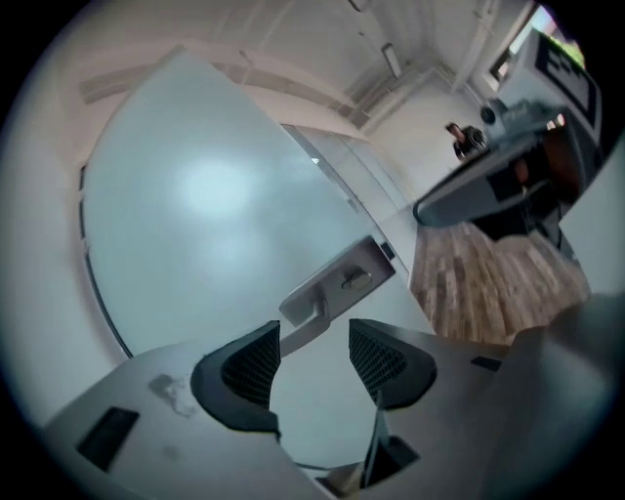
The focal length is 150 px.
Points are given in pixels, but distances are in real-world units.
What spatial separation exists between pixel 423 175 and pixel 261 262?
463.3 centimetres

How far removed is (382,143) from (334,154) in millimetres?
3054

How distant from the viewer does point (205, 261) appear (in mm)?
215

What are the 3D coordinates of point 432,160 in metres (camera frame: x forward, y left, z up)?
(2.807, -2.990, 2.241)

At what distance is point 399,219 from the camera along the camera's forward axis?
7.160ft

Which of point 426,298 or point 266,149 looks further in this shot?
point 426,298

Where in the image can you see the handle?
(314,329)

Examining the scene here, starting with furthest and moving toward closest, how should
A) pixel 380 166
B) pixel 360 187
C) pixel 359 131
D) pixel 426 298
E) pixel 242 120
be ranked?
pixel 359 131 → pixel 380 166 → pixel 360 187 → pixel 426 298 → pixel 242 120

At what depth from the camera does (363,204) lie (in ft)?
5.24

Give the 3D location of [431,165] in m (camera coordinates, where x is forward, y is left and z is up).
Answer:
(2.888, -2.999, 2.140)

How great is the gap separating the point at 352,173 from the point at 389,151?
9.695 ft

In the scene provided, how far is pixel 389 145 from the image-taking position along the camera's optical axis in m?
3.40

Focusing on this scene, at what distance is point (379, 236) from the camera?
59.59 inches

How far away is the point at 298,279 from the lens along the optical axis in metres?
0.21

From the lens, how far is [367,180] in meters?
2.02

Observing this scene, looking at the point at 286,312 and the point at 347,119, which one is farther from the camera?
the point at 347,119

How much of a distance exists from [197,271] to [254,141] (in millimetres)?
240

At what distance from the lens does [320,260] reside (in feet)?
0.69
